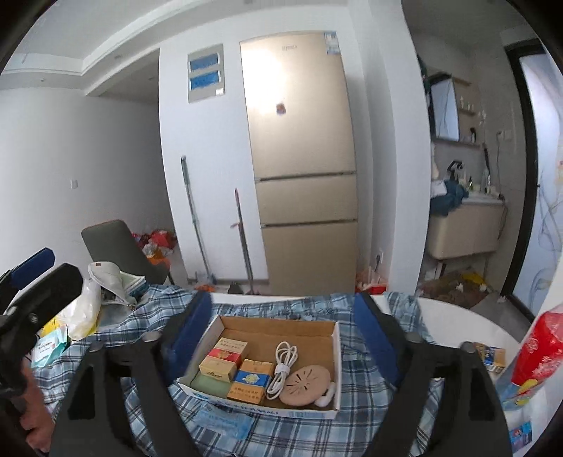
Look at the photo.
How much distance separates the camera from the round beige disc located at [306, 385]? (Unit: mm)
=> 250 mm
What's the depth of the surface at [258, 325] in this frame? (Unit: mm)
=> 398 mm
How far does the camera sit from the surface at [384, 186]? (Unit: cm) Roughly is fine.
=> 127 cm
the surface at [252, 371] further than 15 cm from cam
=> yes
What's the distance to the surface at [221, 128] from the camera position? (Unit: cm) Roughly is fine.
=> 147 cm
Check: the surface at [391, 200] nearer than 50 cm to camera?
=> no
